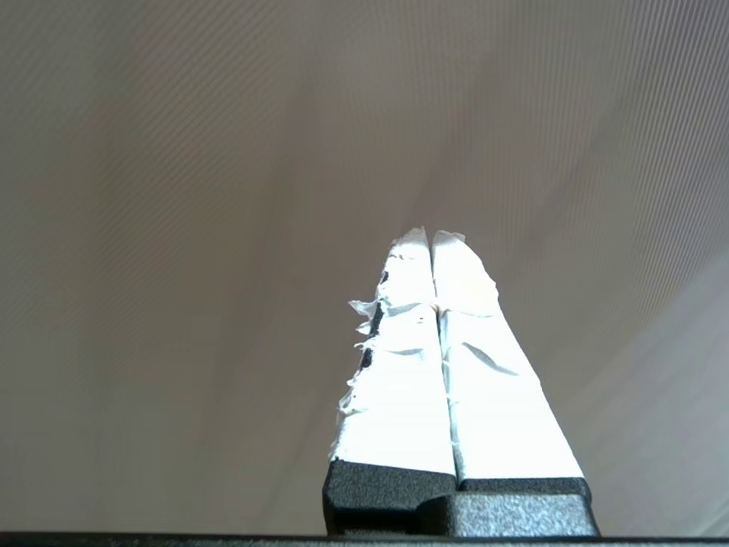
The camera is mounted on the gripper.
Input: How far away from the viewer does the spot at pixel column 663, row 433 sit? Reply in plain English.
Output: The depth is 0.443 m.
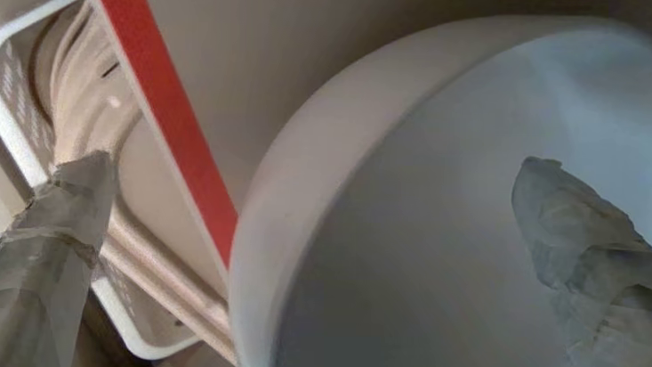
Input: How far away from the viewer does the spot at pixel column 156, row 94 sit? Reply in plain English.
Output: The depth is 0.136 m.
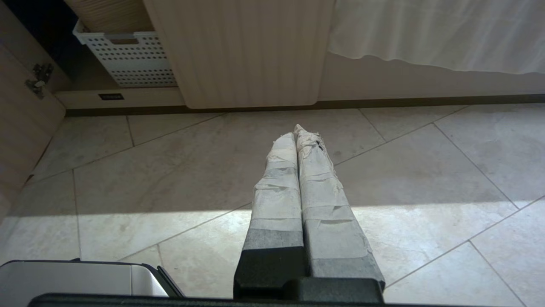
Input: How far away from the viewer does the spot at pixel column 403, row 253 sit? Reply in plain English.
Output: The depth is 0.693 m.
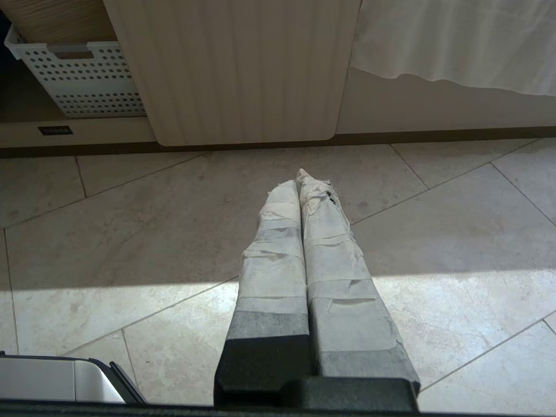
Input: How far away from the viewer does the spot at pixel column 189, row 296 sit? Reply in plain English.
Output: The depth is 0.746 m.
